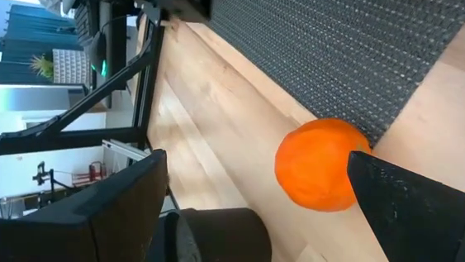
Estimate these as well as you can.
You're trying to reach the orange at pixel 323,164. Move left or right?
right
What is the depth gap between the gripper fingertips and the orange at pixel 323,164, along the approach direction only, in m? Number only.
0.064
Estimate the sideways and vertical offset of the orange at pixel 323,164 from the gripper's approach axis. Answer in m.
right by 0.049, then down by 0.040
